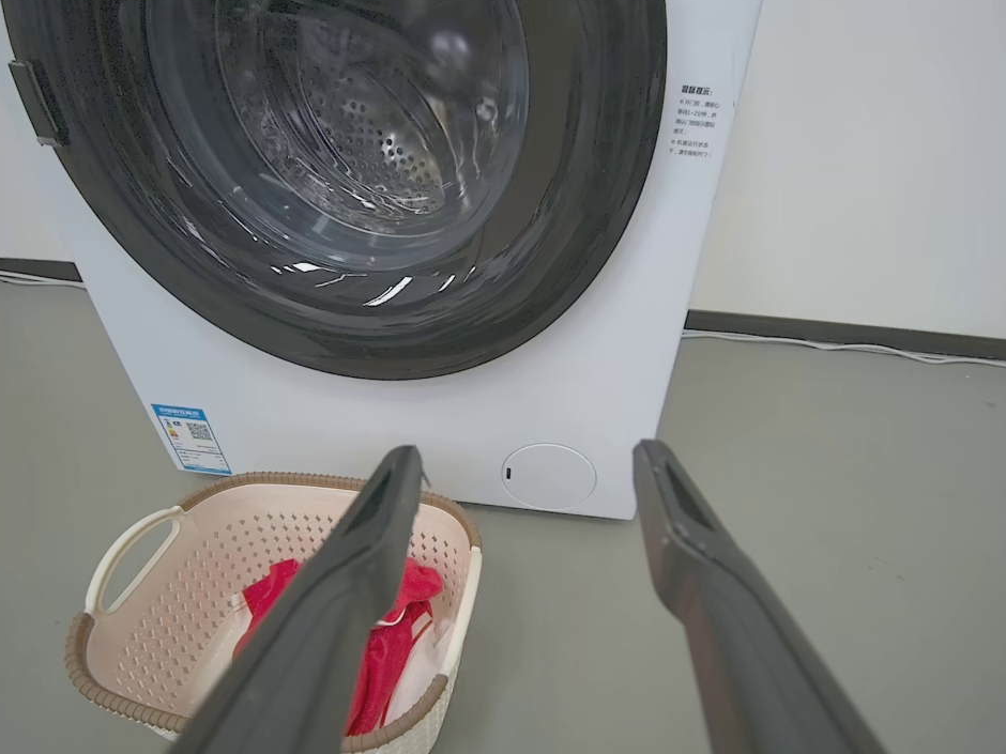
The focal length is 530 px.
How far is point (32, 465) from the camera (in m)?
0.760
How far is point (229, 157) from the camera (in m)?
0.476
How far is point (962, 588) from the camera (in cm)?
65.7
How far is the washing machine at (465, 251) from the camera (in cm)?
52.4
